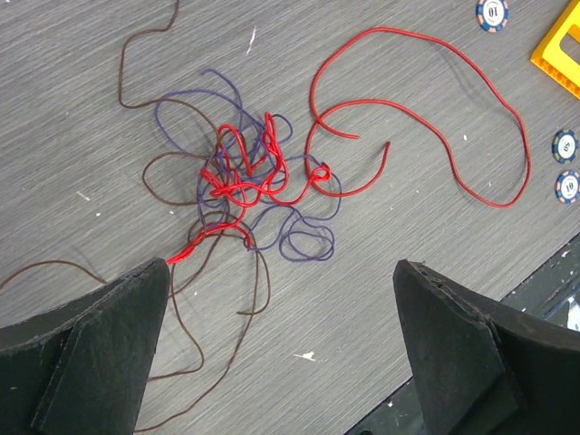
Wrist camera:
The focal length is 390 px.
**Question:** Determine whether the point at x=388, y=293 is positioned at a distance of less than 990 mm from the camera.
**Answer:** Yes

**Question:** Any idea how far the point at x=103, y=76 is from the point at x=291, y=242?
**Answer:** 204 mm

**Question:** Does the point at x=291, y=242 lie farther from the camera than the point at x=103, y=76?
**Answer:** Yes

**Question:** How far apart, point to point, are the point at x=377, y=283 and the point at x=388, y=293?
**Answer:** 18 mm

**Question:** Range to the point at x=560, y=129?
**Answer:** 452 mm

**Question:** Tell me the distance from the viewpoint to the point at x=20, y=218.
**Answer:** 294 mm

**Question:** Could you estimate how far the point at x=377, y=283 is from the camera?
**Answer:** 397 mm

